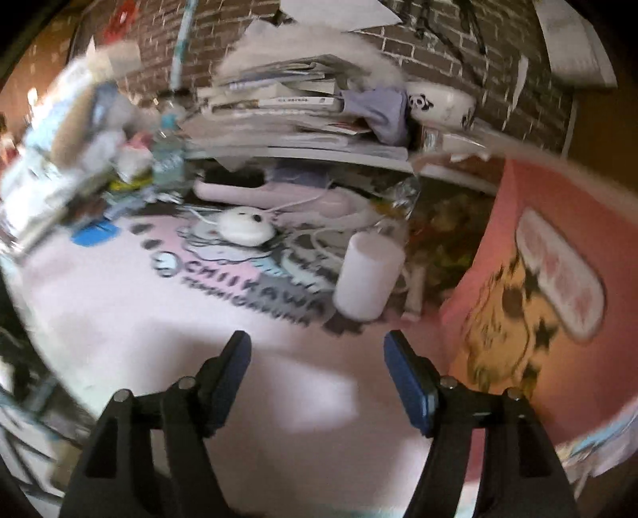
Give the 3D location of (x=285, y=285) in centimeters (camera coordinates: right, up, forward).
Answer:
(-2.5, -1.2, 19.0)

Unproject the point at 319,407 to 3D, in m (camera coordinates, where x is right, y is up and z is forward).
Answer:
(0.001, -0.075, 0.118)

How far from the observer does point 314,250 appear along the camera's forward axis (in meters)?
0.235

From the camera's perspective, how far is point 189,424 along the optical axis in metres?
0.053

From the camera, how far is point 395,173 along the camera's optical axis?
0.282 m

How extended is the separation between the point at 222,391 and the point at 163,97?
677 mm

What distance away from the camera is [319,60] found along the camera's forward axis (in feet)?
0.847

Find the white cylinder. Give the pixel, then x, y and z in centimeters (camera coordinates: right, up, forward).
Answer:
[367,275], at (3.1, -0.3, 15.1)

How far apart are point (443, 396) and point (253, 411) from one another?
9.3 centimetres

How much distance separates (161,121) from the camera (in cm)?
23.0

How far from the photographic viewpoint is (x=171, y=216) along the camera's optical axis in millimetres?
245

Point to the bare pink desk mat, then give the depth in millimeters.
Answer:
[168,343], 129 millimeters

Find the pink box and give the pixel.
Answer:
[558,303]

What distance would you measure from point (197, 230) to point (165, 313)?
0.115 meters

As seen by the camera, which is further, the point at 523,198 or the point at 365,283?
the point at 365,283

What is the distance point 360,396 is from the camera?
0.414 ft

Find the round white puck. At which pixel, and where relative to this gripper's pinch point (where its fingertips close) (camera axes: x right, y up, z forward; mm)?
(243, 227), offset (-65, 73, 72)

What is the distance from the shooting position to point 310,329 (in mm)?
160

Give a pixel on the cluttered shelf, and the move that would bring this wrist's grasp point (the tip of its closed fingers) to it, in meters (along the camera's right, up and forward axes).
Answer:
(303, 148), offset (-0.019, 0.187, 0.146)

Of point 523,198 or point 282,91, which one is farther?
point 282,91

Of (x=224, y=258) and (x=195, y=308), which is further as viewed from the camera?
(x=224, y=258)

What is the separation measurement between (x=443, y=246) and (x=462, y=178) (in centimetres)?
8.9
